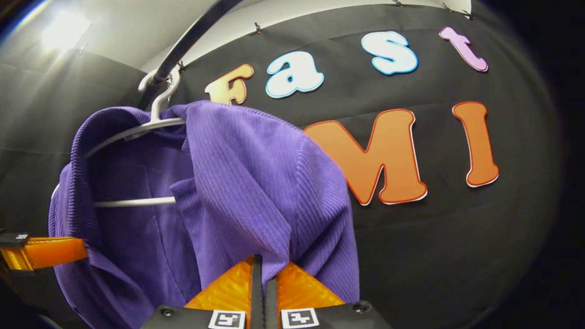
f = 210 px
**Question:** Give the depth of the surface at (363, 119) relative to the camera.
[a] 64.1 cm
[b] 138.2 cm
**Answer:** a

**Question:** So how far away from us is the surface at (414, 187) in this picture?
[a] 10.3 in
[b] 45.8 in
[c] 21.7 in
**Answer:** c

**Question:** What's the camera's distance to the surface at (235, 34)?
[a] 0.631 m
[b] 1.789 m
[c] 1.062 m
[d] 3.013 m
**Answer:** c

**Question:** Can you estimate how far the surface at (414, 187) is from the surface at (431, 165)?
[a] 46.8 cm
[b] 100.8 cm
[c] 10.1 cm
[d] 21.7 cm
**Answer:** c

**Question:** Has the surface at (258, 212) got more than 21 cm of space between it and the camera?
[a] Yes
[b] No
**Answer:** b

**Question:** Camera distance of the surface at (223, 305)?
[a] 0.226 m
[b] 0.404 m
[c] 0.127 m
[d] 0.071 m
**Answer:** d

